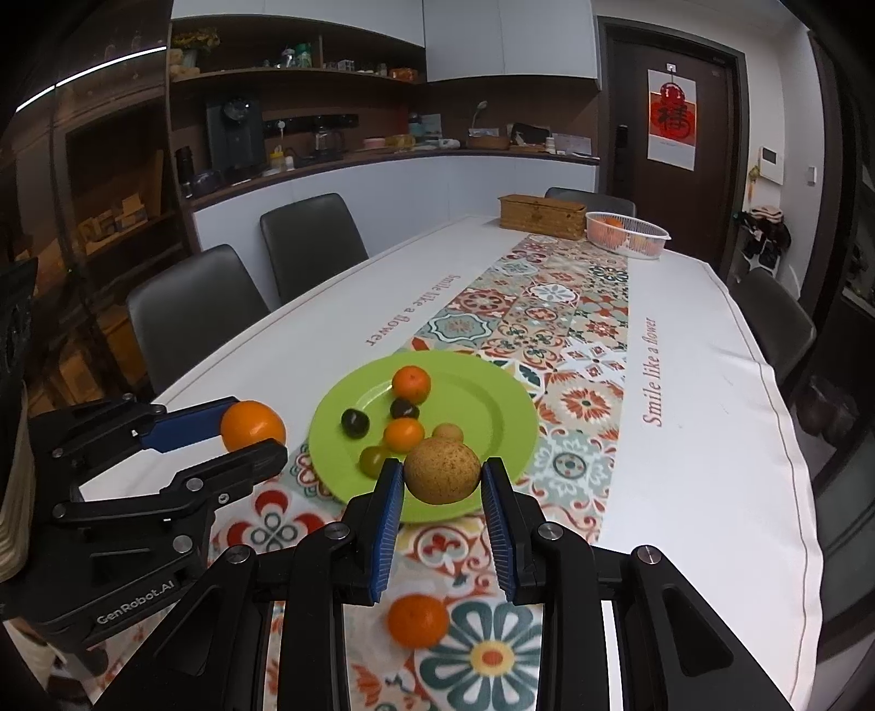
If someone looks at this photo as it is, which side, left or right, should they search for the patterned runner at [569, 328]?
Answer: Right
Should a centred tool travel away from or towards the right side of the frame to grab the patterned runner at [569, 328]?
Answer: Towards
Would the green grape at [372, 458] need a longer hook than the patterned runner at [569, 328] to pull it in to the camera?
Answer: No
